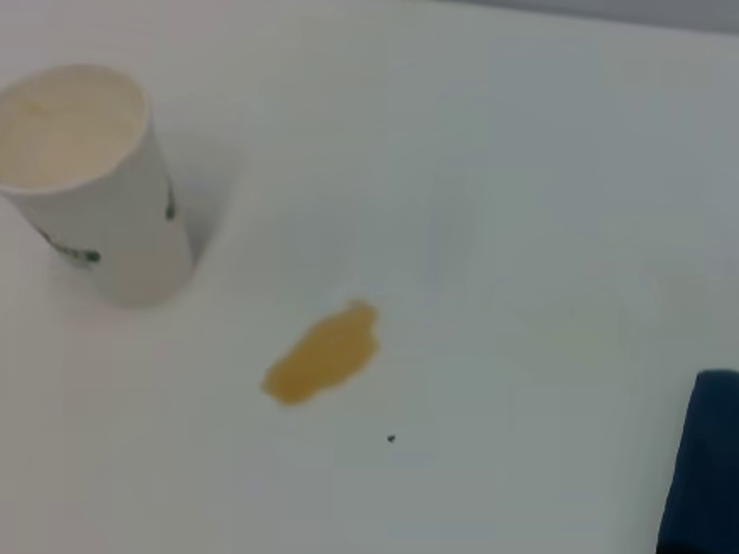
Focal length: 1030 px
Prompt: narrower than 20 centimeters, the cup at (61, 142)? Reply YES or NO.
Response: YES

